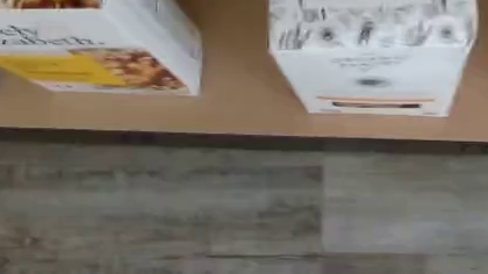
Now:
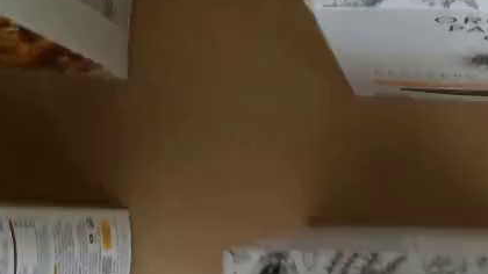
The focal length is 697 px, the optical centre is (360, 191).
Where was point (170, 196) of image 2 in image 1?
[227, 22]
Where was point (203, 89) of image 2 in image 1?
out of view
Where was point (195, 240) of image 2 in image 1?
[242, 49]
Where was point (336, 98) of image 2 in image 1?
out of view
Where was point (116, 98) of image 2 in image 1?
out of view
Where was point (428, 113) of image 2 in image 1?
out of view
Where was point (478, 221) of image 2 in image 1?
hidden
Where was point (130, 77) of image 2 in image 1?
out of view
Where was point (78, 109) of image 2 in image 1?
out of view
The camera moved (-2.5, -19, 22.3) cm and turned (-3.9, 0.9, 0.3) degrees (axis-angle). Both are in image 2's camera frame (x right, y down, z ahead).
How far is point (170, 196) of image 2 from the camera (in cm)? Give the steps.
Match in image 1: (227, 22)
Lens distortion: small
With the camera's turn undone = (227, 22) rotated by (3.9, -0.9, -0.3) degrees = (212, -29)
Disparity in y = -29 - 196 = -225 px
Pixels from centre = -29 - 191 = -220 px
Depth = (focal length * move down - pixels from centre * move ahead) / disparity = (697 * (-19) - (-220) * 22.3) / (-225) = (-13243 - (-4906)) / (-225) = -8337 / (-225) = 37.1 cm
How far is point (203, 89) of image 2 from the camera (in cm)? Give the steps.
Match in image 1: out of view, so can't triangulate
Estimated depth: about 37.8 cm
